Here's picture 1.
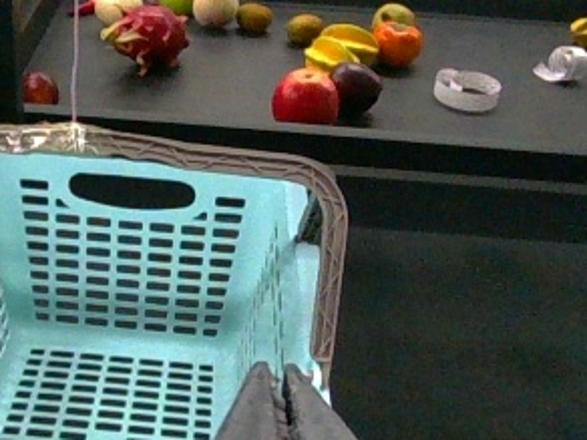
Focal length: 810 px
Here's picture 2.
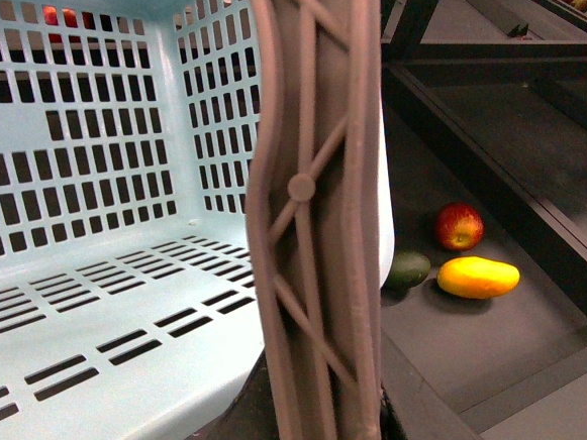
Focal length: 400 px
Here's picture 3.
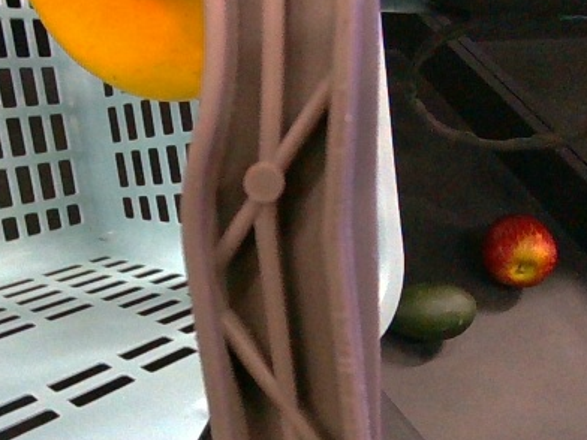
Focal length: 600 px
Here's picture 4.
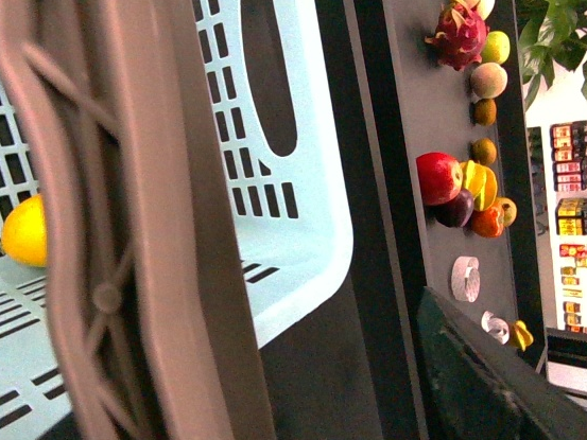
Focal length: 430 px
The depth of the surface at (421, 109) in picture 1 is 132 centimetres.
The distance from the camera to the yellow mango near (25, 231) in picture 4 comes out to 27 centimetres.
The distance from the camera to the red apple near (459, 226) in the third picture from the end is 69 centimetres.
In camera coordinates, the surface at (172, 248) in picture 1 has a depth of 70 centimetres.
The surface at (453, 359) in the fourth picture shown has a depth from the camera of 8 centimetres.
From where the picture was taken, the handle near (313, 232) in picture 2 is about 7 centimetres away.
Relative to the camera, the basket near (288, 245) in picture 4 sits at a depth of 30 centimetres.
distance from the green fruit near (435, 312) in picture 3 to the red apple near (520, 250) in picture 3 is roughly 15 centimetres
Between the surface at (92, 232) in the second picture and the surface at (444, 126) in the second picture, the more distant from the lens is the surface at (444, 126) in the second picture.
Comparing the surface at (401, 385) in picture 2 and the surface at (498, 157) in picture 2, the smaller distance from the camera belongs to the surface at (401, 385) in picture 2.
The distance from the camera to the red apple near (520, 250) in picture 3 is 71 centimetres.
